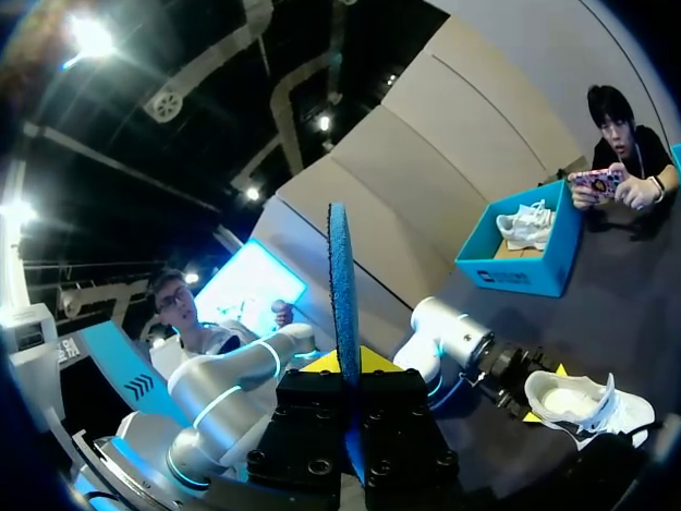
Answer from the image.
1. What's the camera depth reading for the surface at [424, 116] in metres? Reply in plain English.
Roughly 1.89 m.
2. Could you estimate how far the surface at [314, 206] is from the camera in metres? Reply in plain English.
Around 1.87 m.
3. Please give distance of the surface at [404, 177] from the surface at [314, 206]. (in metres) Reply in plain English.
My estimate is 0.95 m.
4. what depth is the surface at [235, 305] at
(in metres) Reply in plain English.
About 1.65 m from the camera.
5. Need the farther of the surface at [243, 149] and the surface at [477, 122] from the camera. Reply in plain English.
The surface at [243, 149] is the more distant one.
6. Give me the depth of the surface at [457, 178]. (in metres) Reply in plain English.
About 2.07 m from the camera.
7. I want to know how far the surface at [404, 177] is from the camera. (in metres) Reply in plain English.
2.11 m, roughly.
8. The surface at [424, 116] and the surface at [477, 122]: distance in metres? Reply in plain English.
I get 0.54 m.
